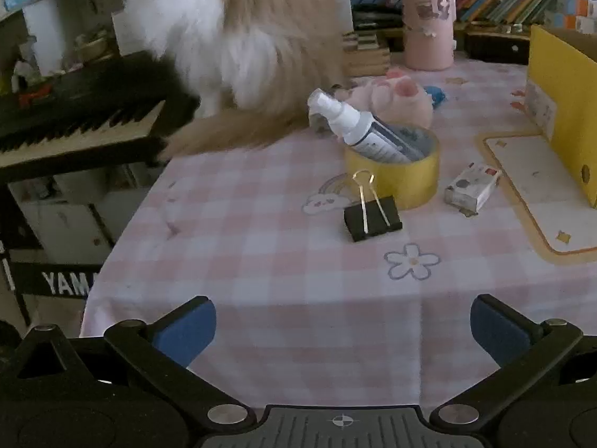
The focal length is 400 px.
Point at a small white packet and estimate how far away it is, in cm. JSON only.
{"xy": [472, 185], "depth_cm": 32.3}
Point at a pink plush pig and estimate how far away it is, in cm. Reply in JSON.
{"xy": [398, 97], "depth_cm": 36.7}
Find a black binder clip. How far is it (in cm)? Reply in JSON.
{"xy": [372, 217], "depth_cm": 30.5}
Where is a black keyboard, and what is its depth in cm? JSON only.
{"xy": [53, 134], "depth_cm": 57.7}
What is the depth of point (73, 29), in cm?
85.6
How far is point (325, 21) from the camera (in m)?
0.45
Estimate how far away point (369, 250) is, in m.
0.29
